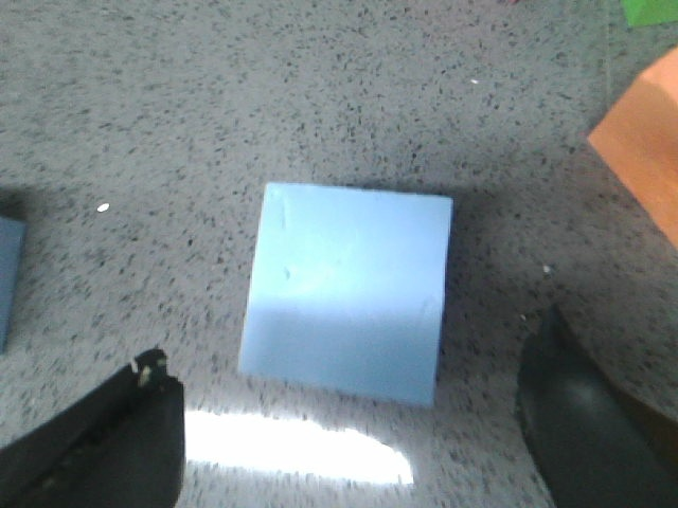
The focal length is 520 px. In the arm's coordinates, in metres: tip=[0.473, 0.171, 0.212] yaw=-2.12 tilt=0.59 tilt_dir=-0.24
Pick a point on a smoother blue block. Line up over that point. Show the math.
Smoother blue block: at (346, 288)
Spot straight below the gripper: (373, 376)
Gap right in the picture ≈ -0.006 m
Gap up in the picture ≈ 0.025 m
Picture right, in the arm's axes = (cos(yaw), sin(yaw)) = (cos(-2.12), sin(-2.12)) = (-0.522, -0.853)
Picture up, in the arm's axes = (-sin(yaw), cos(yaw)) = (0.853, -0.522)
Move = gap right × picture right + gap up × picture up = -0.006 × (-0.522, -0.853) + 0.025 × (0.853, -0.522) = (0.024, -0.008) m
Target = tip + move = (0.473, 0.171) + (0.024, -0.008) = (0.497, 0.163) m
Distance to move = √(0.024² + (-0.008)²) = 0.025 m
Lined up already (within 0.02 m)? 0.025 ≥ 0.02, so no
